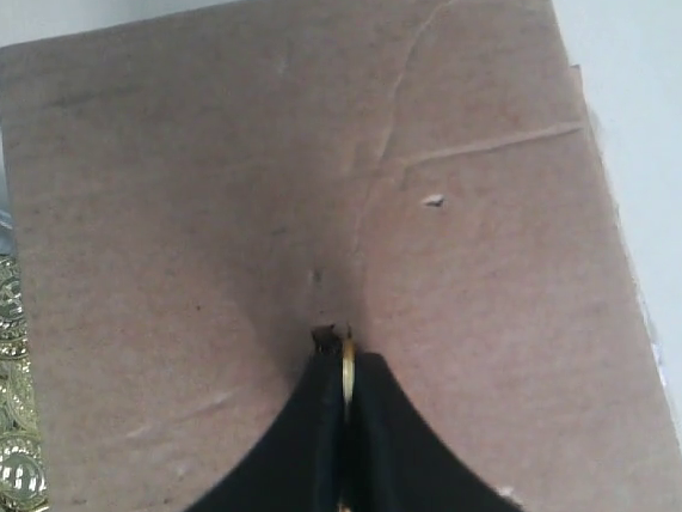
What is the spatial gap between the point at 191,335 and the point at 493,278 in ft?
0.22

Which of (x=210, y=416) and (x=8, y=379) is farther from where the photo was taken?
(x=8, y=379)

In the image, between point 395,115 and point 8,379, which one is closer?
point 395,115

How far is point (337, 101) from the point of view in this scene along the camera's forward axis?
13.6 cm

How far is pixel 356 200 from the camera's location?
0.13 m

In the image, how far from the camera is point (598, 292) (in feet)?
0.43

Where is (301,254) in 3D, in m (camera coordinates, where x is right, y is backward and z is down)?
(-0.009, -0.132, 0.000)

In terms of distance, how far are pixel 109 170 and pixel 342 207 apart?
5.4cm

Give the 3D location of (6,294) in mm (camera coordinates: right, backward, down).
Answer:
(-128, -230, 15)

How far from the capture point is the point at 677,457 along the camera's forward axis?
12.7 centimetres

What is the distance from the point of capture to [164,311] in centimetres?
13.2

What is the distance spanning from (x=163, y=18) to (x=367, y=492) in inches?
4.51

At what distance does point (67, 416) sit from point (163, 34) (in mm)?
89

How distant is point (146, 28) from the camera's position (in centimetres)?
13.9

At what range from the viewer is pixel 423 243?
13.1 cm

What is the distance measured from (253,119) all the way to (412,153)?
38 millimetres

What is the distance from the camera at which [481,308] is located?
130 millimetres

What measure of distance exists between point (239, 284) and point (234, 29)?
2.37 inches

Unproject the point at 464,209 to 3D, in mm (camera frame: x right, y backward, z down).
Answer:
(28, -132, -10)

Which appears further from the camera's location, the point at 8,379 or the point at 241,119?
the point at 8,379

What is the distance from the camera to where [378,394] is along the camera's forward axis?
3.86 inches
